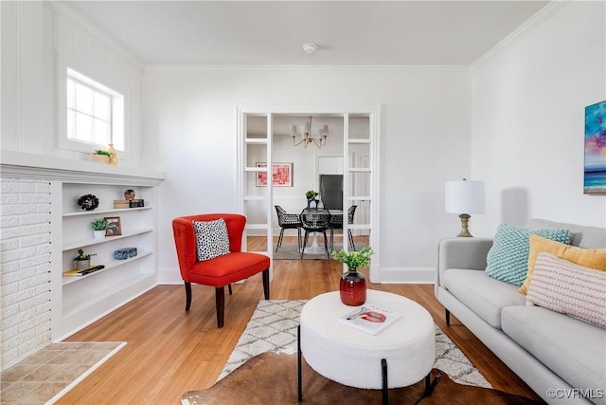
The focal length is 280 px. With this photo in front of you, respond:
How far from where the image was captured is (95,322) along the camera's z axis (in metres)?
2.46

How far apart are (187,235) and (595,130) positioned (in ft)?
10.6

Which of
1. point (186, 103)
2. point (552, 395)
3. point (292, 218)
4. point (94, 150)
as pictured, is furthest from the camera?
point (292, 218)

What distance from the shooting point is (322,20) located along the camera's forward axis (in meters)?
2.53

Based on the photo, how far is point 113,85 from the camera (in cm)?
298

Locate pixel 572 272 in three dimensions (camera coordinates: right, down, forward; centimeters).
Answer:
(140, 36, 144)

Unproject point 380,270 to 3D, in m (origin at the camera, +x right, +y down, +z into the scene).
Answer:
(0.98, 0.86, 3.51)

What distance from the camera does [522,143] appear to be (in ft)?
8.67

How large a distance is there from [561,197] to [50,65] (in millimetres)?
4315

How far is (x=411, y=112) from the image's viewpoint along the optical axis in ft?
11.4

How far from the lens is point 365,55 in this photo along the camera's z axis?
3186 millimetres

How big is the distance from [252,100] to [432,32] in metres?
2.09

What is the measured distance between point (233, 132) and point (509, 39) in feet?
10.2

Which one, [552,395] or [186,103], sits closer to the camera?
[552,395]

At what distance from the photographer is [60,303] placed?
217cm

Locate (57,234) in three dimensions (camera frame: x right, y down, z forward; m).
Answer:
(-1.90, 0.25, 2.14)

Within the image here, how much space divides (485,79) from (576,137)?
1.45 m

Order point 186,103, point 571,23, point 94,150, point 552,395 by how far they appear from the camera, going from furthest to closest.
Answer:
point 186,103 > point 94,150 > point 571,23 > point 552,395

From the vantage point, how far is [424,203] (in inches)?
138

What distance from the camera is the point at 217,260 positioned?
8.58 feet

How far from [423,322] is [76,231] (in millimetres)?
2921

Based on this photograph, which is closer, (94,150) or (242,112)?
(94,150)

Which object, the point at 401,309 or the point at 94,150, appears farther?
the point at 94,150
